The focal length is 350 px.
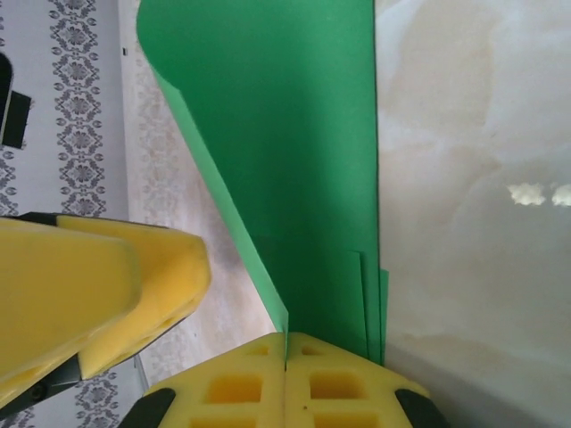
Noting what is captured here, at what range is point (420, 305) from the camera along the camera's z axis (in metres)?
0.07

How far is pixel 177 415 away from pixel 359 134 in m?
0.07

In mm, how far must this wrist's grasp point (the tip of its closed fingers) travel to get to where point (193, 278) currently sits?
34

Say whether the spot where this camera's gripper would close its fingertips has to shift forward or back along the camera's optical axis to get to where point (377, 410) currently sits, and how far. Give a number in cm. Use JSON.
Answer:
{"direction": "back", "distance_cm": 3.6}

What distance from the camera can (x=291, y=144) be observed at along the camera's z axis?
88 millimetres

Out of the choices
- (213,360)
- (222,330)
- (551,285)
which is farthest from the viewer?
(222,330)

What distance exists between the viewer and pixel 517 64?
52 mm

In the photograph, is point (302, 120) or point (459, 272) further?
point (302, 120)

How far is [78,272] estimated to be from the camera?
6.8 cm

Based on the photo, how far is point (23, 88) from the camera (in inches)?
21.99

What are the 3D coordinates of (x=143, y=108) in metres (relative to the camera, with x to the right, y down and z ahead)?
(-0.156, -0.120, 0.382)

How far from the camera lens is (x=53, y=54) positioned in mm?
572

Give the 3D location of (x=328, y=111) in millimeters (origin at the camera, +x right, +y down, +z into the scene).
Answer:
(10, -25, 83)

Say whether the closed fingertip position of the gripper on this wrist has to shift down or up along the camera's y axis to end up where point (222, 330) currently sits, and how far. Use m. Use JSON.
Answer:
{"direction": "down", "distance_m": 0.022}

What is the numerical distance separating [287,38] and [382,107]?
30mm

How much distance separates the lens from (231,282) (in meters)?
0.16

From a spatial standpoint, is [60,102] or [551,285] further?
[60,102]

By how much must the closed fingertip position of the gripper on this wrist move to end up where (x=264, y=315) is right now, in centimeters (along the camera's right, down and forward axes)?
(-0.9, 0.1, 3.8)

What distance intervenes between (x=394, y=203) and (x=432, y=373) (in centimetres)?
3.4

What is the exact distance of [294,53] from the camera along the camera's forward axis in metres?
0.09

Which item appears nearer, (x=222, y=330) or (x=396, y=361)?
(x=396, y=361)

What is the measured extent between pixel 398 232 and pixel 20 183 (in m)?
0.68

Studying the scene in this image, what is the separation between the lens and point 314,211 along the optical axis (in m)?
0.09

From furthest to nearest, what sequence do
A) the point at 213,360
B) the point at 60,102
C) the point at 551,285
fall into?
the point at 60,102 → the point at 213,360 → the point at 551,285

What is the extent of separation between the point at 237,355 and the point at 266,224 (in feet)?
0.11

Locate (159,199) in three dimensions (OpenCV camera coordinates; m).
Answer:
(-0.116, -0.017, 0.322)

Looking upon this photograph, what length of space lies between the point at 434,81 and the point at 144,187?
0.39 meters
